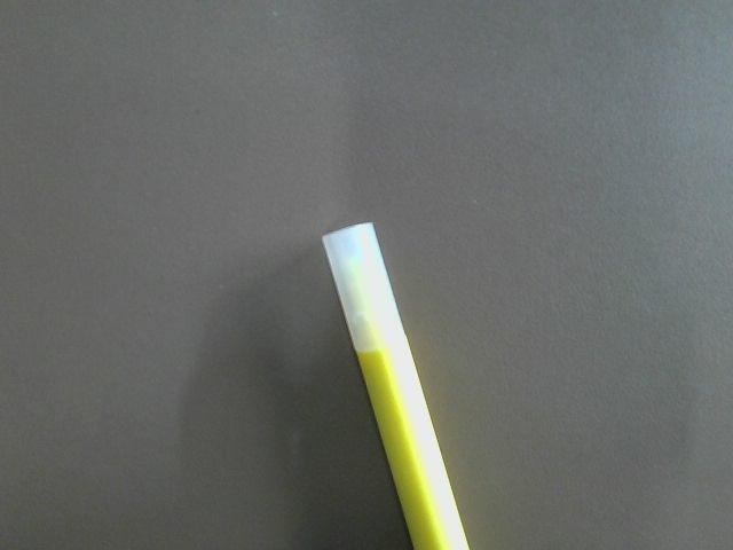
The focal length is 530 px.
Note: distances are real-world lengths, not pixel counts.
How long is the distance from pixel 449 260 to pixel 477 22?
0.073 metres

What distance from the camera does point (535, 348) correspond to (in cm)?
16.3

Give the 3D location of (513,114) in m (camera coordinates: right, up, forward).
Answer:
(0.045, 0.049, 0.162)

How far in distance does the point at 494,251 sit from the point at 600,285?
3.5 cm

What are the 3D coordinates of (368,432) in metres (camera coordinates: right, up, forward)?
(0.000, -0.049, 0.163)

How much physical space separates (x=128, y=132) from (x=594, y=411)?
0.546 feet

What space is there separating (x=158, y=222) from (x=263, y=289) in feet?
0.124

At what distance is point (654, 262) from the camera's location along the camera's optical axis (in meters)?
0.164

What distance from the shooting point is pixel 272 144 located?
161 millimetres

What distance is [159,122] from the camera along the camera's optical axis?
16.1 cm

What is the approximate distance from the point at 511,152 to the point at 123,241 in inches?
4.79

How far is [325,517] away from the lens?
6.44 inches

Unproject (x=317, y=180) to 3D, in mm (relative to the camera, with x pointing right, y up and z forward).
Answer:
(-15, 28, 162)

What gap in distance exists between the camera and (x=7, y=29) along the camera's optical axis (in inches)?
6.28

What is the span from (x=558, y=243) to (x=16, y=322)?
0.168 m

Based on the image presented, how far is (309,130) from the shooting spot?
16.1 cm

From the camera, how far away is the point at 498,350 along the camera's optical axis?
0.163 metres

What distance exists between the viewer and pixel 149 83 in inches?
6.32
